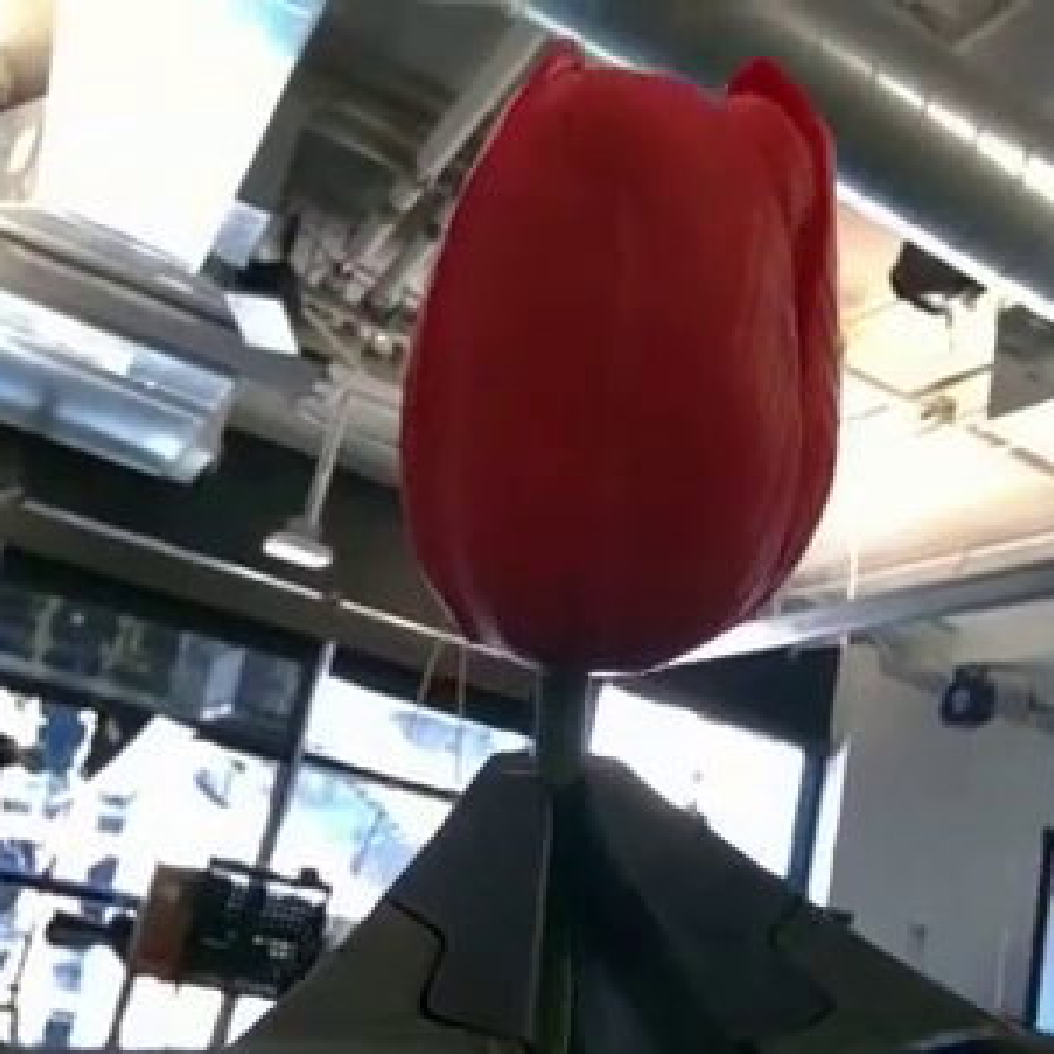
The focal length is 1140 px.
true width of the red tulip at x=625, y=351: 3.7 cm
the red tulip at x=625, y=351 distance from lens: 9.1 cm
